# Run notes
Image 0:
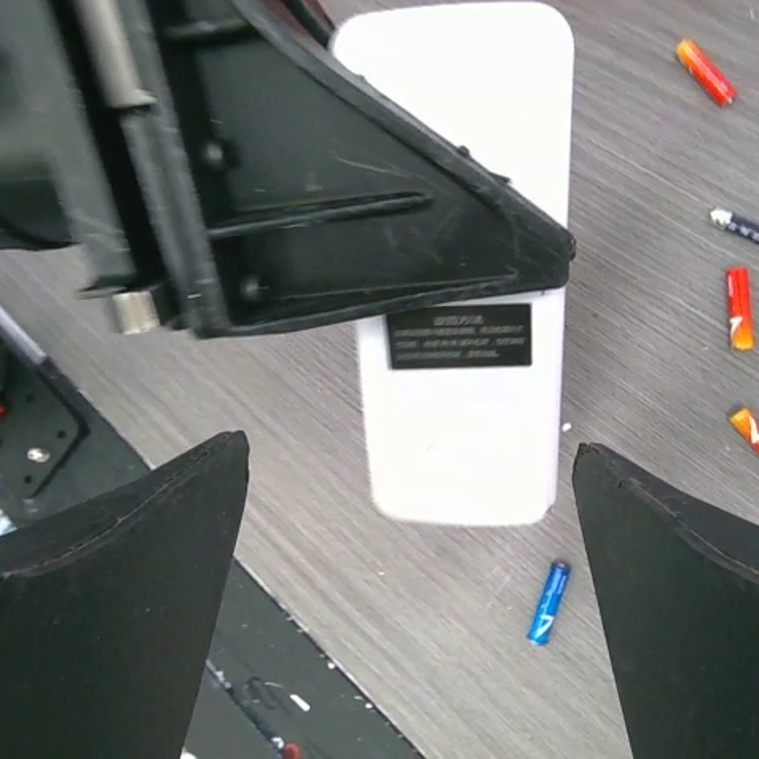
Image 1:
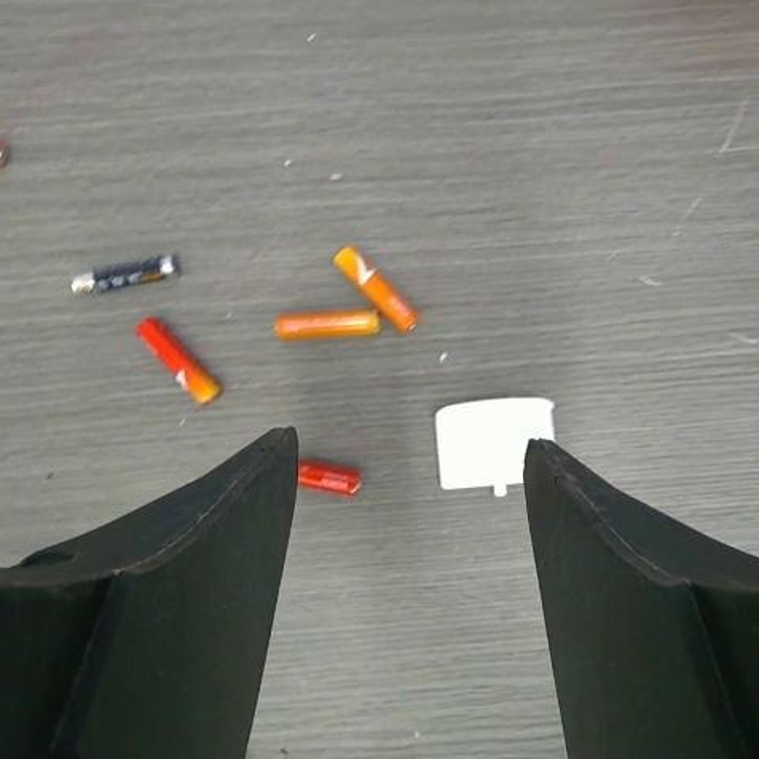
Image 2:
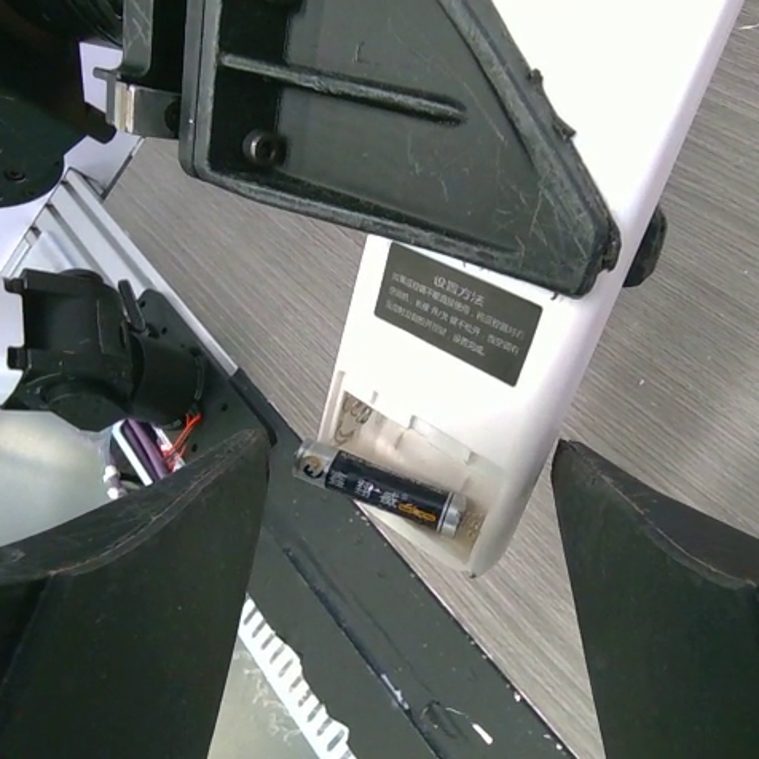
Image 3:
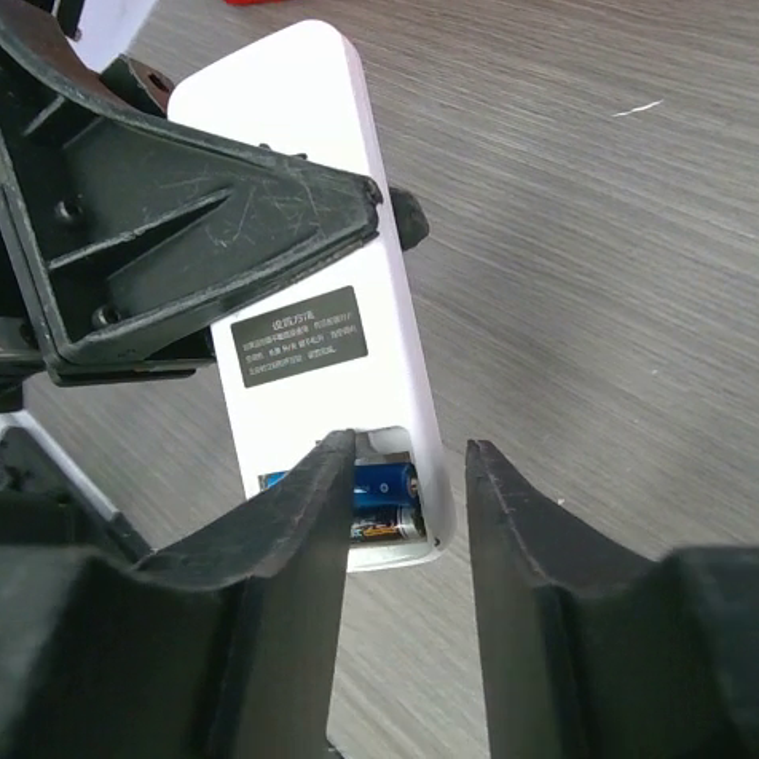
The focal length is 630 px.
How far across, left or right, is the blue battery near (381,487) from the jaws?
left: 6 mm
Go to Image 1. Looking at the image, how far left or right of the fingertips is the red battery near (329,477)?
left: 34 mm
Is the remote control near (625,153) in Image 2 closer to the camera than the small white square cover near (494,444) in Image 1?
yes
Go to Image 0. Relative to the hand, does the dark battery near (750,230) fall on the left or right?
right
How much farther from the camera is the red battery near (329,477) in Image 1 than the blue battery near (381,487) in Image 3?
106 mm
